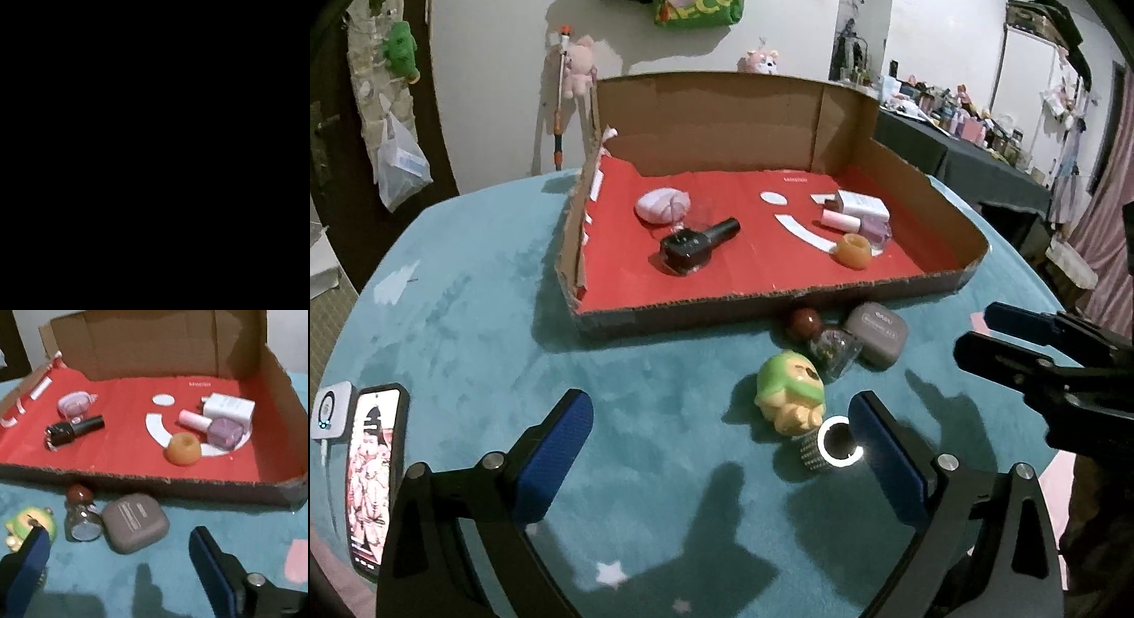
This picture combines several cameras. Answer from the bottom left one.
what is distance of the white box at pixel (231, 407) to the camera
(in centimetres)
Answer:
About 26.8 centimetres.
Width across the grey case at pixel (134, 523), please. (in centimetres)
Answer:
About 5.2 centimetres.
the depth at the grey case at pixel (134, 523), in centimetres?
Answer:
About 19.4 centimetres.
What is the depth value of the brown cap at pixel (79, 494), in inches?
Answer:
About 8.7 inches.
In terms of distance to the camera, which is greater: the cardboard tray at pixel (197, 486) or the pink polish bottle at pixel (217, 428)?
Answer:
The pink polish bottle.
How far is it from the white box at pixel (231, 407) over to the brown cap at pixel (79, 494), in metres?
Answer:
About 0.202 metres.
